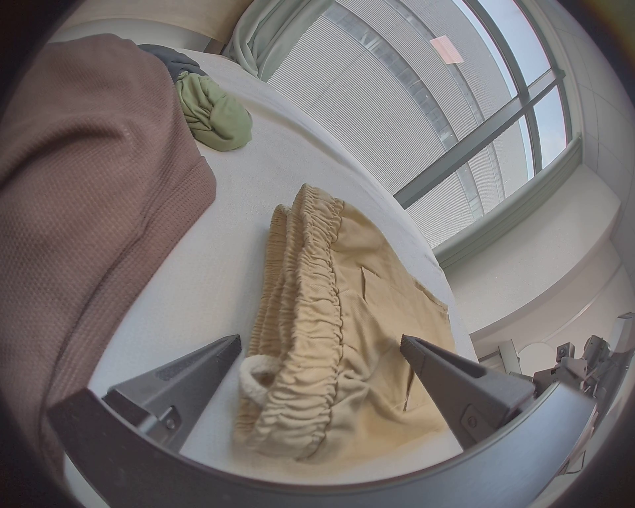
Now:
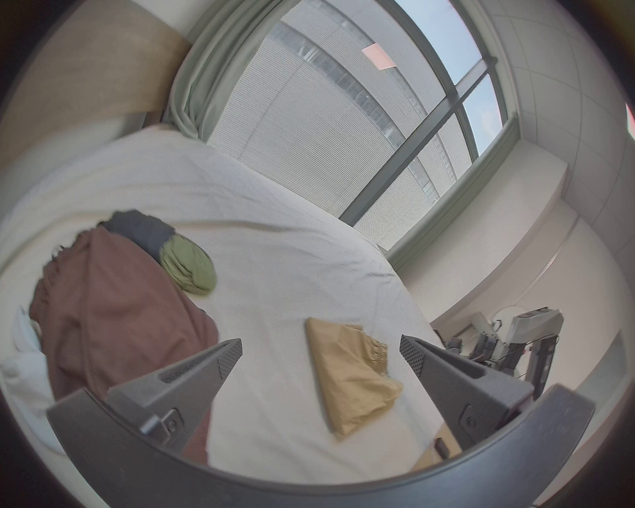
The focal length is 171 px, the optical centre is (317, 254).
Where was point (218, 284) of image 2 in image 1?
[247, 148]
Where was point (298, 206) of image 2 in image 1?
[355, 163]
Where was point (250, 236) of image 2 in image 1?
[306, 145]
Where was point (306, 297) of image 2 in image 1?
hidden
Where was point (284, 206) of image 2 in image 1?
[342, 153]
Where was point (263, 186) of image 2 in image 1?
[321, 130]
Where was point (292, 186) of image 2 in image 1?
[348, 149]
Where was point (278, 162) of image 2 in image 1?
[338, 119]
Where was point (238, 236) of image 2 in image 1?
[291, 136]
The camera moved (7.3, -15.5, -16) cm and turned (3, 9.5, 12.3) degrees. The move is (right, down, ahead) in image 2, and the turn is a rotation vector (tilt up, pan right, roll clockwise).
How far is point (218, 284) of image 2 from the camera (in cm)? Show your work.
In image 1: (247, 148)
Lens distortion: too large to triangulate
Depth ≈ 32.6 cm
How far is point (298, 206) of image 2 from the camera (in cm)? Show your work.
In image 1: (355, 163)
Lens distortion: too large to triangulate
Depth ≈ 100.4 cm
